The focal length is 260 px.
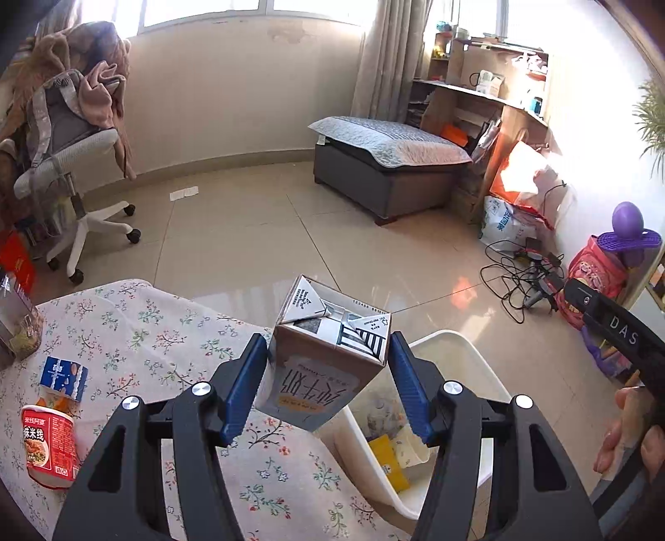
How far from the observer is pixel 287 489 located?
0.586 ft

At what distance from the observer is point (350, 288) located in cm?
78.1

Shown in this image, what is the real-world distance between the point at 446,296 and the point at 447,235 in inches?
16.50

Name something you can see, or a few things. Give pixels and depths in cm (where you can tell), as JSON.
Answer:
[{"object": "red noodle cup", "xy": [50, 450]}, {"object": "floral tablecloth", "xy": [145, 332], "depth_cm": 31.3}, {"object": "swivel chair", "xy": [71, 166]}, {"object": "brown milk carton", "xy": [324, 358], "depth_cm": 9.8}, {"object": "glass jar", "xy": [16, 324]}, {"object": "grey ottoman", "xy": [385, 166], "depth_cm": 83.7}]

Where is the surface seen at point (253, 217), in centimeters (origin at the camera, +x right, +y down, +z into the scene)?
(-31.8, -25.0, 104.3)

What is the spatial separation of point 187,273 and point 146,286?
0.417 meters

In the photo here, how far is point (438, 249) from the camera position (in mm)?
982

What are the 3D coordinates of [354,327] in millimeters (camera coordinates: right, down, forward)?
(11, 22, 106)

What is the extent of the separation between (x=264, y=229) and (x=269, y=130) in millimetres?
886

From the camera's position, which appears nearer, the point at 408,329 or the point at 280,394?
the point at 280,394

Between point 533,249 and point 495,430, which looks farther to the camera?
point 533,249

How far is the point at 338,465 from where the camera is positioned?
0.239 metres

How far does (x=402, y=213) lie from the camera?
1.083 m

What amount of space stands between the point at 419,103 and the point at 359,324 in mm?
1719

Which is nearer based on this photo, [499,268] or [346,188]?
[499,268]

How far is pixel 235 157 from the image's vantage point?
1.451m

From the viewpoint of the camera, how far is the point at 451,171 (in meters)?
1.087

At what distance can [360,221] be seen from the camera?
1079mm
